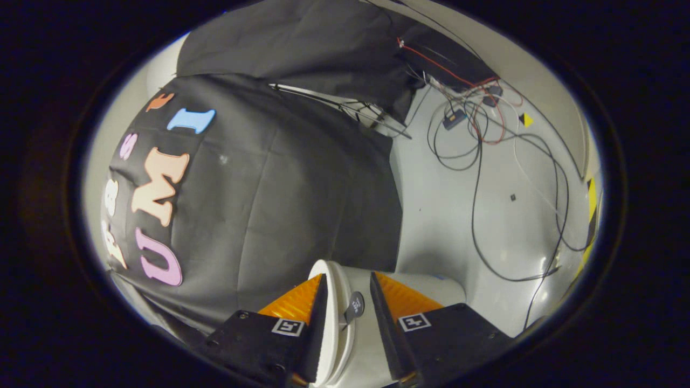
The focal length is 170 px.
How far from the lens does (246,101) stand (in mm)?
580

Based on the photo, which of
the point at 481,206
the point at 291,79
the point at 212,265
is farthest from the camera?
the point at 291,79

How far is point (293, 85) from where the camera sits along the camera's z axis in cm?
66.5

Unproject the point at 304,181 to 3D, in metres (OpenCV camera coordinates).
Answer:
(-0.171, -0.069, 0.634)

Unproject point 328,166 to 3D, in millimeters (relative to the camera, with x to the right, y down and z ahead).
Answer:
(-86, -140, 671)

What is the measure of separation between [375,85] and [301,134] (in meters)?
0.440

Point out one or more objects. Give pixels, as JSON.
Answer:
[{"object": "white toilet lid", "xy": [330, 323]}]

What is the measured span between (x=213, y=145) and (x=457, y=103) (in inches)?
36.75

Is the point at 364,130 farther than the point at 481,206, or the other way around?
the point at 364,130

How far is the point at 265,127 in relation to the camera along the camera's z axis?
60.5 centimetres

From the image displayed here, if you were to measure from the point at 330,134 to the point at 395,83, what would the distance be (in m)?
0.430

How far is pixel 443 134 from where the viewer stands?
1.553 ft

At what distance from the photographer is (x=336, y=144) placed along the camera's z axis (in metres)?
0.704

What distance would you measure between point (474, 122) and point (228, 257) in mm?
966

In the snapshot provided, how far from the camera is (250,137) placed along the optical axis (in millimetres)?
587

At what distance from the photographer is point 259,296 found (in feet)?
1.757

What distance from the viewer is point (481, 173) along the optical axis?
1.025 feet

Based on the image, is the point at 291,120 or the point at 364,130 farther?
the point at 364,130
